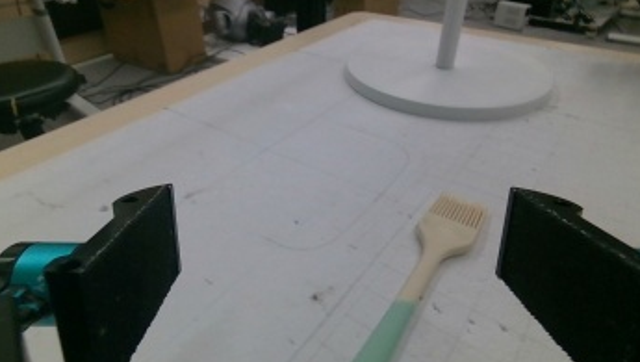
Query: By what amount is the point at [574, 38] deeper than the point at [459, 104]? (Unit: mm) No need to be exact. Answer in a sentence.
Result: The range offset of the point at [574, 38] beyond the point at [459, 104] is 2378 mm.
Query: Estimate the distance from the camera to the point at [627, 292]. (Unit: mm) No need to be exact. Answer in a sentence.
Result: The distance between the lens and the point at [627, 292] is 66 mm.
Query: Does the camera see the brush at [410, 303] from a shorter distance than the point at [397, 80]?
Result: yes
